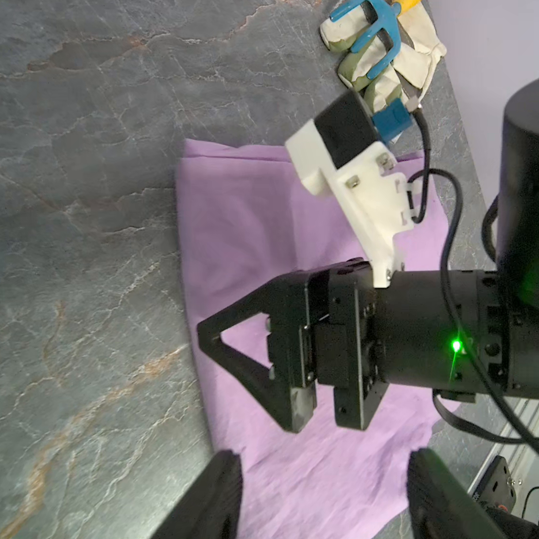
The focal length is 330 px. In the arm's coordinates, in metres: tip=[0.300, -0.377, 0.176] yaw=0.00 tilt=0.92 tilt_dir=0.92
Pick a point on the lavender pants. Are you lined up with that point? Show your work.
Lavender pants: at (304, 497)
Where the gripper would land, going straight down: (319, 465)
Offset right in the image ≈ 0.105 m, ignoring height (the point only appears left of the landing spot because of the viewpoint)
Offset up in the image ≈ -0.073 m
Image right, in the arm's axes = (cos(yaw), sin(yaw)) = (cos(0.00), sin(0.00)) = (1.000, 0.000)
Image up, in the arm's axes = (-sin(yaw), cos(yaw)) = (0.000, 1.000)
Move = offset right · image right + offset up · image up = 0.105 · (1.000, 0.000) + (-0.073) · (0.000, 1.000) = (0.105, -0.073) m
New position = tip + move = (0.300, -0.377) + (0.105, -0.073) = (0.405, -0.450) m
Distance to move = √(0.105² + (-0.073)²) = 0.128 m
Lined up (within 0.02 m)? 0.128 ≥ 0.02, so no
